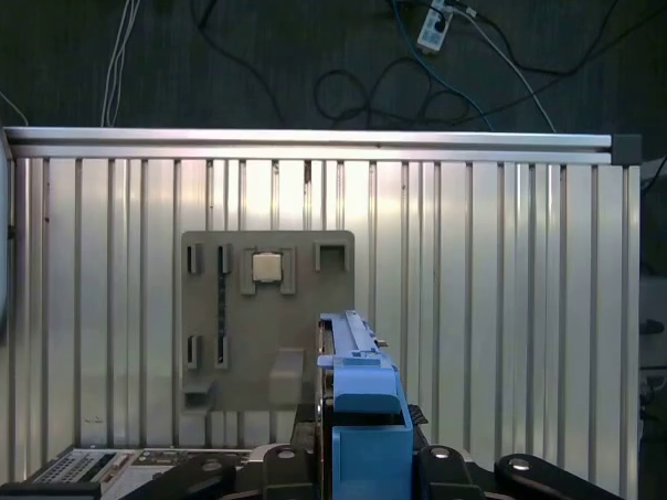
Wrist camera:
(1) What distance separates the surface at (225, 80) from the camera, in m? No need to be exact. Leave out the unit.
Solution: 1.38
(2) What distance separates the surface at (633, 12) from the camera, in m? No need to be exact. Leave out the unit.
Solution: 1.43
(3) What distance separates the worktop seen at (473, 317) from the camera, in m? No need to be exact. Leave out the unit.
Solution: 0.54
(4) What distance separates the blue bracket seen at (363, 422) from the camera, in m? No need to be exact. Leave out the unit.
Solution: 0.13
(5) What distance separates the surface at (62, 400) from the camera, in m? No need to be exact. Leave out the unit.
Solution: 0.52
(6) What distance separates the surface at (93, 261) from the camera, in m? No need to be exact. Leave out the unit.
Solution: 0.53
